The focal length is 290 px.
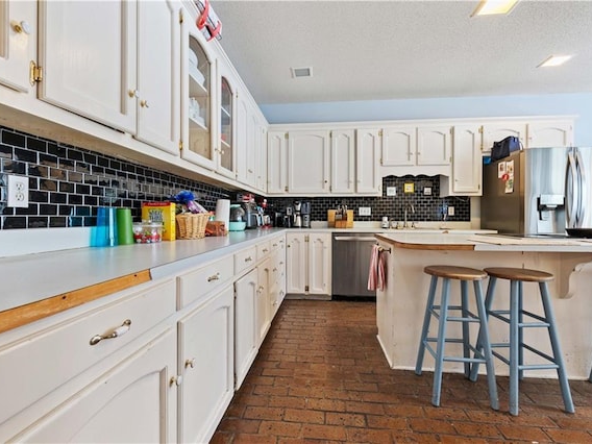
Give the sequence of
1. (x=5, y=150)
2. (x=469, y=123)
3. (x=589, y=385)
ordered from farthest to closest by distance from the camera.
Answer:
(x=469, y=123), (x=589, y=385), (x=5, y=150)

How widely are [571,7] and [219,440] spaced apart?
3.76 m

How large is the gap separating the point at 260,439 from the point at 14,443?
1144 millimetres

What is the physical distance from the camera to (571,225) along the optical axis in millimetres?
3104

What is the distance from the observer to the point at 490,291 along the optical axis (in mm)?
1791

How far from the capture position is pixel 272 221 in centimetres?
422

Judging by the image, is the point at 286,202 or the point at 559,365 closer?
the point at 559,365

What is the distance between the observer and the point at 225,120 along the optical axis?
2397mm

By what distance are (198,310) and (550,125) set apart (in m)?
4.54

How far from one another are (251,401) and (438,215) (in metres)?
3.43

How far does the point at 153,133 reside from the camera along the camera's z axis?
133 centimetres

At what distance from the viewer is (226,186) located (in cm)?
286

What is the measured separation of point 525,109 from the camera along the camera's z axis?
3965 millimetres

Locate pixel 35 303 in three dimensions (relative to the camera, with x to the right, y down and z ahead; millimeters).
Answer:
(-412, 129, 456)

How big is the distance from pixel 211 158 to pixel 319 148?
2.15 m

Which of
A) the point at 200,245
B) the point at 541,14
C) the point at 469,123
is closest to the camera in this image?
the point at 200,245

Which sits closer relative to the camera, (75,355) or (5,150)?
(75,355)

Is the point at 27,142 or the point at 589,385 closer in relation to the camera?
the point at 27,142

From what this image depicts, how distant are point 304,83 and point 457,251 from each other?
261 cm

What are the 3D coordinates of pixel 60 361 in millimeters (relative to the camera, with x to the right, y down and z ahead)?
(-412, 243, 506)

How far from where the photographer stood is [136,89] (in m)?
1.21

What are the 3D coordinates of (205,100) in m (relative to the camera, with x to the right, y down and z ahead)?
(-0.62, -0.83, 2.00)

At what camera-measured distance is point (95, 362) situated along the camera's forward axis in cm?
58
